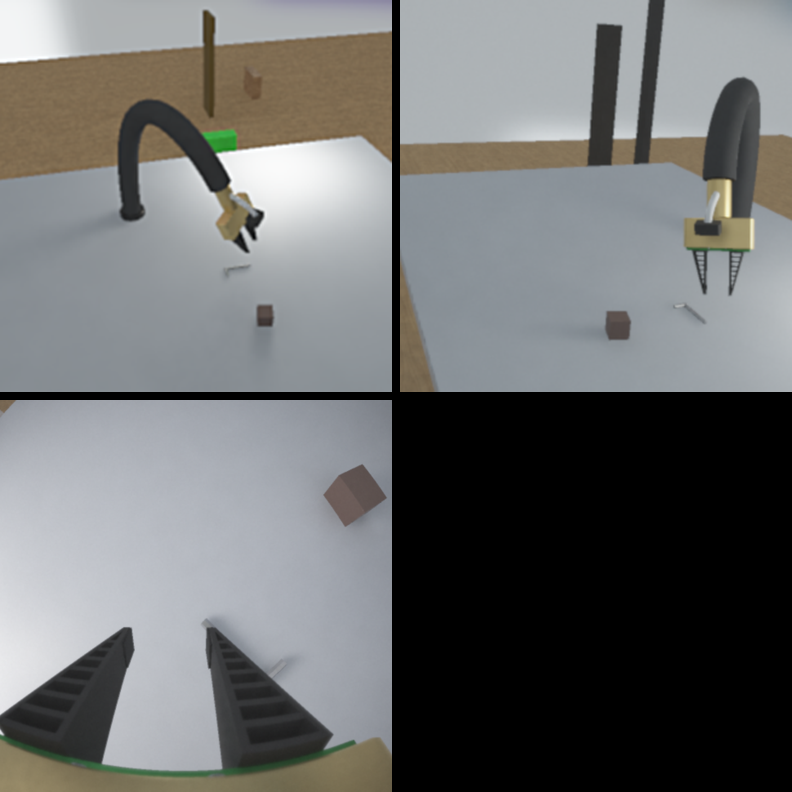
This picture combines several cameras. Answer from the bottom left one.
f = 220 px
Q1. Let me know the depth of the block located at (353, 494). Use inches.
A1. The camera is 5.7 in from the block located at (353, 494).

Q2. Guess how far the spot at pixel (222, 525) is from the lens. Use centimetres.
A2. Around 19.9 cm.

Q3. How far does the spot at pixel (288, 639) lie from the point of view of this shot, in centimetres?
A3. Roughly 18.6 cm.

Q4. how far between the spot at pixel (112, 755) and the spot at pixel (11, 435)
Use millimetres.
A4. Roughly 611 mm.

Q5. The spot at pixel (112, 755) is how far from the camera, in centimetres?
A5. Its depth is about 20.0 cm.

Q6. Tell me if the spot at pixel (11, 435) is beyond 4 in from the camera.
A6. Yes

